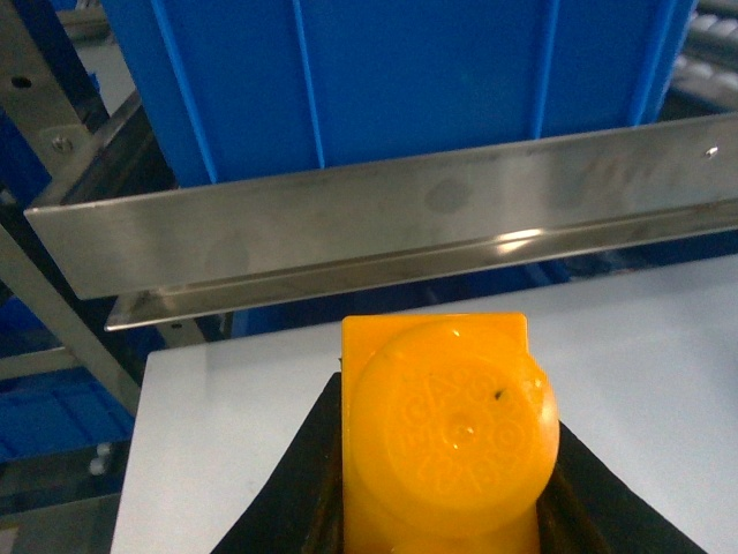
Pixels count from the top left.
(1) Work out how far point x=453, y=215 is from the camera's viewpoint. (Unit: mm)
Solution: 311 mm
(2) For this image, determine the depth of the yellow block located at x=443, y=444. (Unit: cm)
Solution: 6.4 cm
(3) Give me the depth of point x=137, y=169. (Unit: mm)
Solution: 370 mm
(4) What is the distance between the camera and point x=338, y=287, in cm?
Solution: 34.3 cm
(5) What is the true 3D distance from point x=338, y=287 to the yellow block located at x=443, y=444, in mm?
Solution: 283 mm
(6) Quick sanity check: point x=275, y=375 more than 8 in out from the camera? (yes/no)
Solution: Yes
